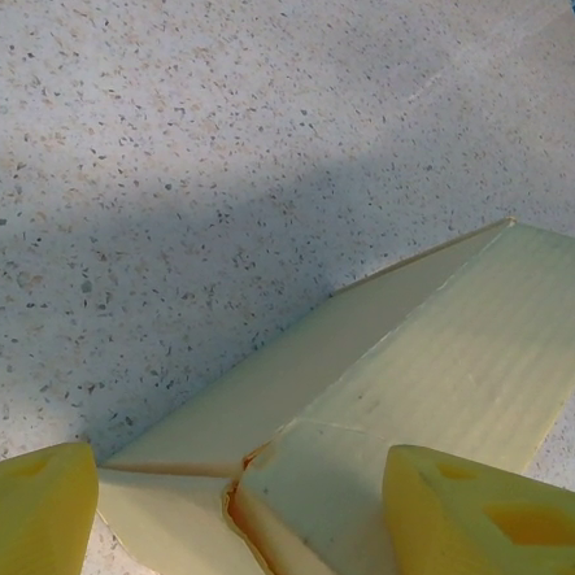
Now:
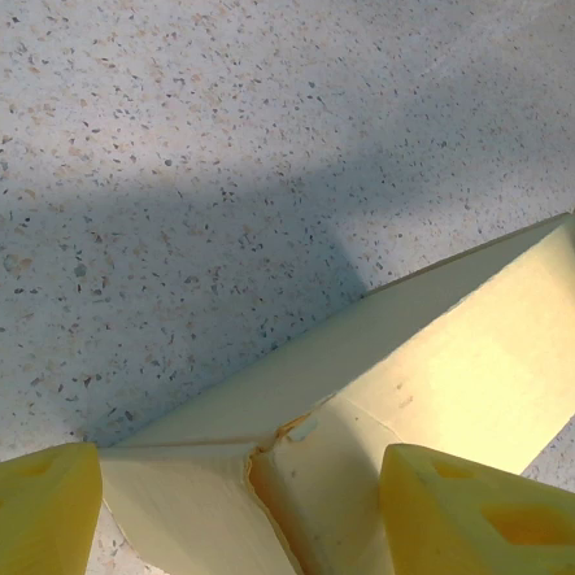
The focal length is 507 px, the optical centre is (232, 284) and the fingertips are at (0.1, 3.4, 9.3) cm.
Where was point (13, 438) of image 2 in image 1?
[24, 439]
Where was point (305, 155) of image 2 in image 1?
[297, 179]
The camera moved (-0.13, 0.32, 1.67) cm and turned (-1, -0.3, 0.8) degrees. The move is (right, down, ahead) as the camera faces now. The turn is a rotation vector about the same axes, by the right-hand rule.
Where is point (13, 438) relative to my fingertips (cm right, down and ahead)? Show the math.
Same point in image 1: (24, 439)
Lens distortion: small
With the camera's turn undone = (24, 439) rotated by (1, 0.3, -0.8) degrees = (30, 432)
Disparity in x = 30 − 13 = 17 px
Pixels from centre = 30 − 232 = -202 px
Depth = (focal length × move right − pixels from centre × move ahead) ÷ disparity = (507 × (-0.13) − (-202) × 1.67) ÷ 17 = (-65.91 − (-337.34)) ÷ 17 = 271.43 ÷ 17 = 16.0 cm
Right of the camera = (x − centre x) × depth ÷ focal length = (13 − 232) × 16.0 ÷ 507 = -6.9 cm
Down from the camera = (y − centre y) × depth ÷ focal length = (438 − 284) × 16.0 ÷ 507 = 4.9 cm
Offset = (right, down, depth) − fingertips = (-6.9, 4.9, 16.0) − (0.1, 3.4, 9.3) = (-7.0, 1.5, 6.7) cm
Between the fingers? no
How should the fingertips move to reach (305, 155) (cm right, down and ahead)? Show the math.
Same point in image 1: (297, 179)
Lens distortion: small
With the camera's turn undone = (297, 179) rotated by (1, 0.3, -0.8) degrees = (298, 169)
Disparity in y = 169 − 155 = 14 px
Pixels from centre = 169 − 284 = -115 px
Depth = (focal length × move down − pixels from centre × move ahead) ÷ disparity = (507 × 0.32 − (-115) × 1.67) ÷ 14 = (162.24 − (-192.05)) ÷ 14 = 354.29 ÷ 14 = 25.3 cm
Right of the camera = (x − centre x) × depth ÷ focal length = (305 − 232) × 25.3 ÷ 507 = 3.6 cm
Down from the camera = (y − centre y) × depth ÷ focal length = (155 − 284) × 25.3 ÷ 507 = -6.4 cm
Offset = (right, down, depth) − fingertips = (3.6, -6.4, 25.3) − (0.1, 3.4, 9.3) = (3.5, -9.8, 16.0) cm
Between the fingers? no
